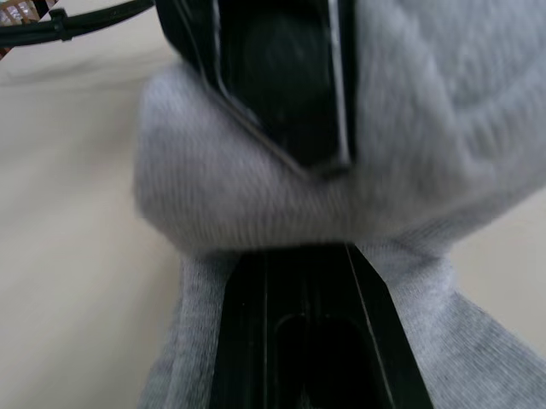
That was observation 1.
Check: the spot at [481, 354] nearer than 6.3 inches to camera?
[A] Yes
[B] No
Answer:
A
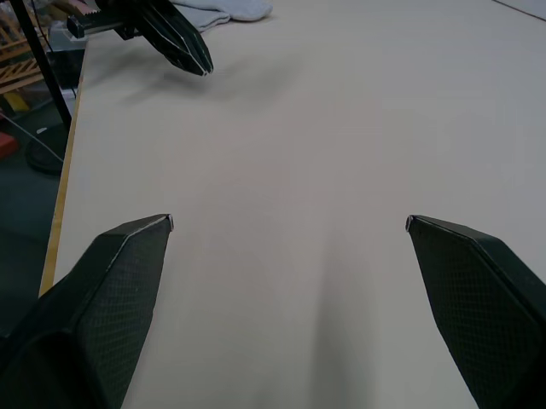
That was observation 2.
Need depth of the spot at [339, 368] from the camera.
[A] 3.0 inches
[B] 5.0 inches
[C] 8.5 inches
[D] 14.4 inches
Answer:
B
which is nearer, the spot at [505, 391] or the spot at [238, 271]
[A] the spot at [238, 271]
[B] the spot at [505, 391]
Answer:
B
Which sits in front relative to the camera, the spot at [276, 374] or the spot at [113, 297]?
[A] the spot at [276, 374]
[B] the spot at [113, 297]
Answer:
B
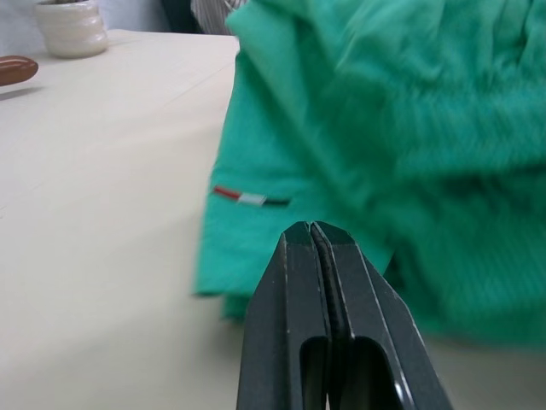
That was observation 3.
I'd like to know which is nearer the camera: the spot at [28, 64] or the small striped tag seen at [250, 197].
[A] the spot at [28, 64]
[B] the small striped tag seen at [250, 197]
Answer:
B
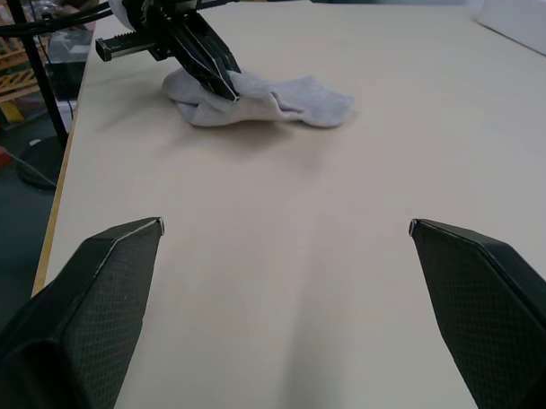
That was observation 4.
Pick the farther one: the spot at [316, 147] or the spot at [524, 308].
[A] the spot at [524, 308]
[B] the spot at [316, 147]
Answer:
B
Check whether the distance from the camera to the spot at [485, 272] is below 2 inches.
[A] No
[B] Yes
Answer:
A
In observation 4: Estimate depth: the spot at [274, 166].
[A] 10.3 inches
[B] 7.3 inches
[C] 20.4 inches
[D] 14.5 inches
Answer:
A
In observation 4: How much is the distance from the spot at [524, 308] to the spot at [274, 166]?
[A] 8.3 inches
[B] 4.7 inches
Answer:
A
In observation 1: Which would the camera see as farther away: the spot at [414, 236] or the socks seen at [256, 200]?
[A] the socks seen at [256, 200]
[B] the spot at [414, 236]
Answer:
B
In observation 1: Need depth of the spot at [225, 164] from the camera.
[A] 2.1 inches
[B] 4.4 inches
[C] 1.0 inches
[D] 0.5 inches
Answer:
A
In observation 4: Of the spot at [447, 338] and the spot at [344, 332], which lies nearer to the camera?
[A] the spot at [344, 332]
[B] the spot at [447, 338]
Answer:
B
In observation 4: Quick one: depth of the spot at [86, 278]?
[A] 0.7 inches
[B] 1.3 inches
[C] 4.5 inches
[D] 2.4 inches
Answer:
D
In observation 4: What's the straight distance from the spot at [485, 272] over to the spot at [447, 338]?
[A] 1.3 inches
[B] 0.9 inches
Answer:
B
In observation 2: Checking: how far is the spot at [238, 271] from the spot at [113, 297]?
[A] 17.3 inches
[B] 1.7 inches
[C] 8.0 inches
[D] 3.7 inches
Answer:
D
